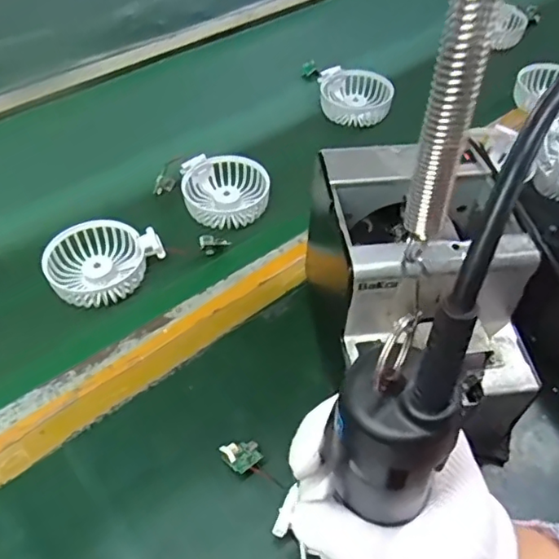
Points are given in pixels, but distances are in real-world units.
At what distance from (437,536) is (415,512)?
1.5cm

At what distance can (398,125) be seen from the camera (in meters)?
1.240

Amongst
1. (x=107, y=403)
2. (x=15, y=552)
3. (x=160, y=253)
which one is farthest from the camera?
(x=160, y=253)

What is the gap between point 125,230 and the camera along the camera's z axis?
1.789 ft

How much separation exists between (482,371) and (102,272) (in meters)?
0.340

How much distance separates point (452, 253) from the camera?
361mm

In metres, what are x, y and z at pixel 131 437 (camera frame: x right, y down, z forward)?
(-0.110, 0.117, 0.430)

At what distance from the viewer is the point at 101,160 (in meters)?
1.153

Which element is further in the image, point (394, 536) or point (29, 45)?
point (29, 45)

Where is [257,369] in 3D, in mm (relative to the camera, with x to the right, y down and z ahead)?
(-18, 74, 477)

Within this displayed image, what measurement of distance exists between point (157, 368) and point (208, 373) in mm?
41

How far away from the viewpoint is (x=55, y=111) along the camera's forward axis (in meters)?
1.094

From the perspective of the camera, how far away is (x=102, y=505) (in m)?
0.399

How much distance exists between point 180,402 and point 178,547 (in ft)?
0.357

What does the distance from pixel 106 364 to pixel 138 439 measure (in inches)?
3.06

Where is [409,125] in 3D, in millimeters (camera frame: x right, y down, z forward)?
(271, -322, 1206)

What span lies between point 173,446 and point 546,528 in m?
0.253

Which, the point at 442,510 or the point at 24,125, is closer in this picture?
the point at 442,510

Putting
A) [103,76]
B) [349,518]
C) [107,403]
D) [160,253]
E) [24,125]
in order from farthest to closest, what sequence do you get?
1. [24,125]
2. [103,76]
3. [160,253]
4. [107,403]
5. [349,518]

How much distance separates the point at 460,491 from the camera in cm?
24.1

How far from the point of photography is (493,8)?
782 mm

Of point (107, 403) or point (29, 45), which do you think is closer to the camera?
point (107, 403)

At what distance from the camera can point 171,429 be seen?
437mm
